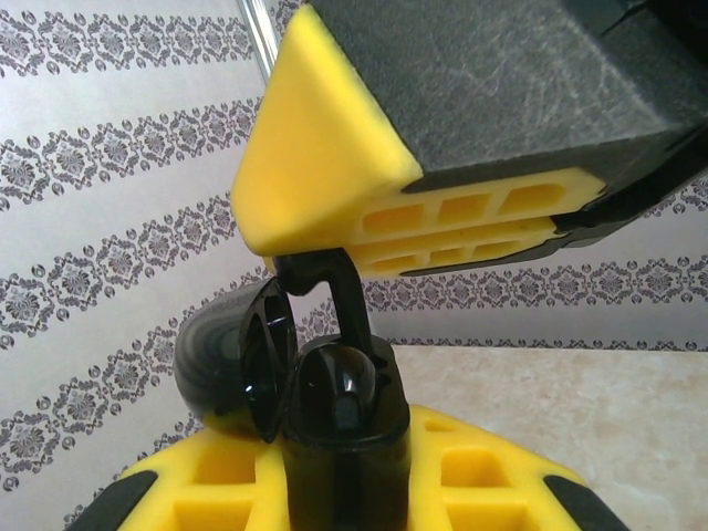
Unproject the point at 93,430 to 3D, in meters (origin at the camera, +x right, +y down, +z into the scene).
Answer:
(-0.303, 0.194, 0.516)

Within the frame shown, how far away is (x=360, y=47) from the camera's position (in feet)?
0.204

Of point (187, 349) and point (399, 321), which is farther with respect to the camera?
point (399, 321)

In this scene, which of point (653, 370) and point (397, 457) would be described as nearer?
point (397, 457)

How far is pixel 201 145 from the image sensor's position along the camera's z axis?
67.3cm

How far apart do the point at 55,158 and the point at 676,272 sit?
81.6 centimetres

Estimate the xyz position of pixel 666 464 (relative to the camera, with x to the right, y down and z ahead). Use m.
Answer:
(0.320, 0.195, 0.431)

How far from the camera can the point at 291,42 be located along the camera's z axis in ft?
0.215

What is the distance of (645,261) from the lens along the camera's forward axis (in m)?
0.612

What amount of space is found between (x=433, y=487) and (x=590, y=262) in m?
0.694

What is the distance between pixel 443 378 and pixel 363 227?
65.4 centimetres

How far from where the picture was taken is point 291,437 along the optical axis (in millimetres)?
62

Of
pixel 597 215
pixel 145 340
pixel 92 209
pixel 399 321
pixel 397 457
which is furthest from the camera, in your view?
pixel 399 321

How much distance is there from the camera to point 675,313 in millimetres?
617

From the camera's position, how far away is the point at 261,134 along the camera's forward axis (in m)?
0.074

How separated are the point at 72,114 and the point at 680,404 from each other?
2.618 feet

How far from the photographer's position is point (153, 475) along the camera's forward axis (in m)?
0.061
